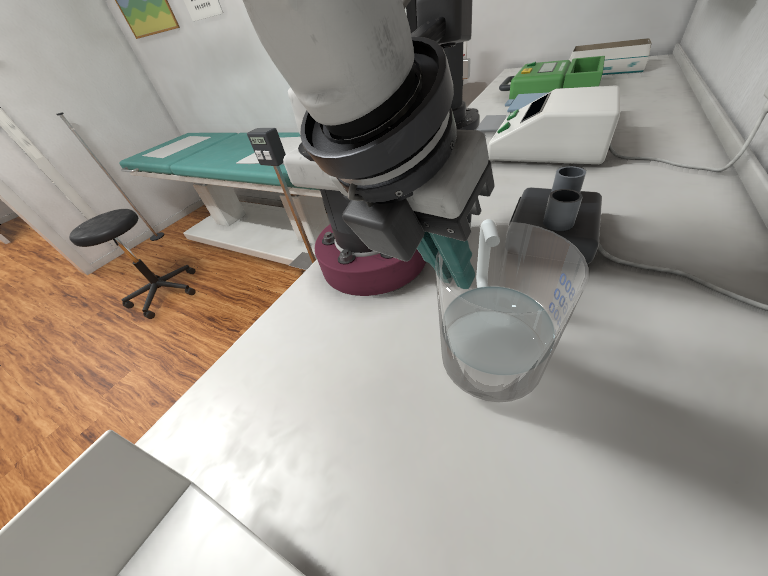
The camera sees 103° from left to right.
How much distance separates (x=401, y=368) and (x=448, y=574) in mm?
168

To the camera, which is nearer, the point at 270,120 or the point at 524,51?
the point at 524,51

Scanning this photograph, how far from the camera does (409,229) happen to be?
161mm

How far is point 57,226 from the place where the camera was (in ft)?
7.234

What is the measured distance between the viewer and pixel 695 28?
0.954 meters

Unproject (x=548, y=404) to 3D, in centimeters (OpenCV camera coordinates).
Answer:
(15.4, 10.9, 28.4)

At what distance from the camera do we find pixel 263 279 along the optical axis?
6.578 feet

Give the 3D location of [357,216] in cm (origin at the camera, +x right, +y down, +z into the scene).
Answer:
(-1.4, -3.7, 15.5)

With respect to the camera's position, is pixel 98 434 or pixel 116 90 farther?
pixel 116 90

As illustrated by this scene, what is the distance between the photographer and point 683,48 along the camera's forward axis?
3.376 ft

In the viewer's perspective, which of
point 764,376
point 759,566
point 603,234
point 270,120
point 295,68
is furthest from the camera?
point 270,120

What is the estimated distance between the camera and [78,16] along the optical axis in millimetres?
2069

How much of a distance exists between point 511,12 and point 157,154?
2.324 metres

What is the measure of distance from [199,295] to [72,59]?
1883 mm

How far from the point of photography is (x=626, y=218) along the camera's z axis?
1.523 ft

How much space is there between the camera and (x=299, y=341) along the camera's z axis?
0.387 meters

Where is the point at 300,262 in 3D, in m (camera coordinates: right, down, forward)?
(-0.527, -0.161, 1.907)

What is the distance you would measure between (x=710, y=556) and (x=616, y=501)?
0.052 m

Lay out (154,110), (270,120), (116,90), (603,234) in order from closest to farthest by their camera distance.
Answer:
1. (603,234)
2. (270,120)
3. (116,90)
4. (154,110)

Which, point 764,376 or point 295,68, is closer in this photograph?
point 295,68

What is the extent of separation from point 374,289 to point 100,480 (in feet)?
1.002

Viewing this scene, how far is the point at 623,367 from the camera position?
29.8 cm

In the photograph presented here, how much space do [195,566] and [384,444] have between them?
0.152 meters
